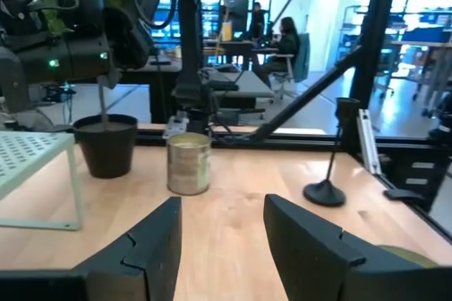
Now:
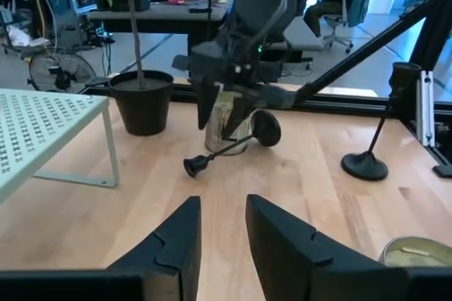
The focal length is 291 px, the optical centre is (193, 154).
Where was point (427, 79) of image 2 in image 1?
[365, 116]
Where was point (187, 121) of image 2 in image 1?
[152, 164]
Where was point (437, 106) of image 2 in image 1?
[377, 140]
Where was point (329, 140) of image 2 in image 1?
[290, 174]
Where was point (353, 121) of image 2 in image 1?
[308, 156]
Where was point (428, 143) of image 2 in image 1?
[375, 171]
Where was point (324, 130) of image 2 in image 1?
[284, 165]
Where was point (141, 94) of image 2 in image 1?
[106, 135]
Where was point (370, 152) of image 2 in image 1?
[327, 180]
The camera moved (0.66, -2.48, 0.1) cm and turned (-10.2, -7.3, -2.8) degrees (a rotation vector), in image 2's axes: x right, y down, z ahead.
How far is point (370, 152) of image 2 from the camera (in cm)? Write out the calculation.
Match in image 1: (327, 180)
Lens distortion: small
Without the rotation = (327, 180) rotated by (10.2, 7.3, 2.8) degrees = (374, 136)
Shift in y = 136 − 152 = -16 px
Pixels from centre = 136 − 154 = -18 px
Depth = (focal length × move down − pixels from centre × move ahead) ÷ shift = (291 × (-2.48) − (-18) × 0.1) ÷ (-16) = (-721.68 − (-1.8)) ÷ (-16) = -719.88 ÷ (-16) = 45.0 cm
